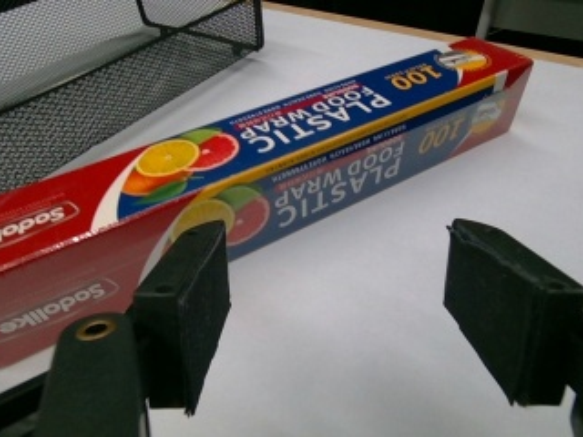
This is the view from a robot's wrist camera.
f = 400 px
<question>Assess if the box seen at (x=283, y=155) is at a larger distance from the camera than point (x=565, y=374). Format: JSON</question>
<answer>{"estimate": true}</answer>
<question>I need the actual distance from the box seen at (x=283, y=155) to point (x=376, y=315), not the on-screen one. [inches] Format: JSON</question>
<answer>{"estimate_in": 3.5}</answer>
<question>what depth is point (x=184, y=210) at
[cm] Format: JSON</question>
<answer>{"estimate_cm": 18.0}</answer>
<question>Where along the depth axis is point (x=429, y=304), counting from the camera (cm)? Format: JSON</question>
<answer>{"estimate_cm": 19.4}</answer>
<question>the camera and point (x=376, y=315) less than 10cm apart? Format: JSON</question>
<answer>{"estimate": false}</answer>
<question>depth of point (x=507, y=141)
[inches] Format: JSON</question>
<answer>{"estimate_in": 11.1}</answer>
